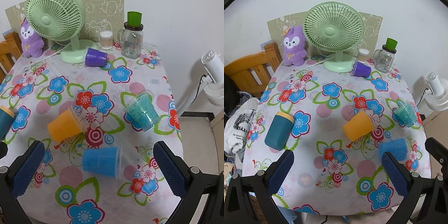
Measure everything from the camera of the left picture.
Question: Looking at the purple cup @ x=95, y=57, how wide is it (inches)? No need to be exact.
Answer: Around 3 in across.

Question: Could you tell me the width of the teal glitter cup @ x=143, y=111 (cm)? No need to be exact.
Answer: Roughly 7 cm.

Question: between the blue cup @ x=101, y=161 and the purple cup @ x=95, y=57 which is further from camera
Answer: That's the purple cup.

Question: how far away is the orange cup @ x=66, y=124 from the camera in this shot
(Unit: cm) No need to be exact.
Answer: 29 cm.

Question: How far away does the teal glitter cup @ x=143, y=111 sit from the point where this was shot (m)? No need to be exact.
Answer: 0.30 m from the camera.

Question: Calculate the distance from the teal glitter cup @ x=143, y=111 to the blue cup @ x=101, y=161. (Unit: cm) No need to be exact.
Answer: Around 15 cm.

